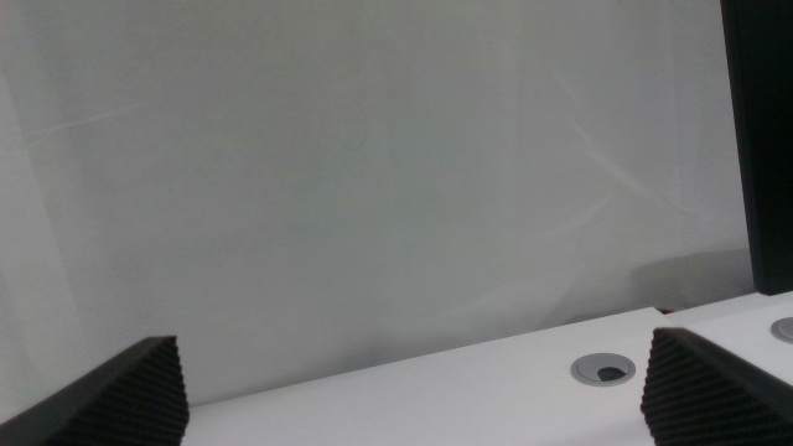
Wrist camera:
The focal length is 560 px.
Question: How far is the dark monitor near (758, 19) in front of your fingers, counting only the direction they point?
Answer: Estimated 32.1 centimetres.

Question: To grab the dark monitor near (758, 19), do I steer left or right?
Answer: Right for the dark monitor near (758, 19).

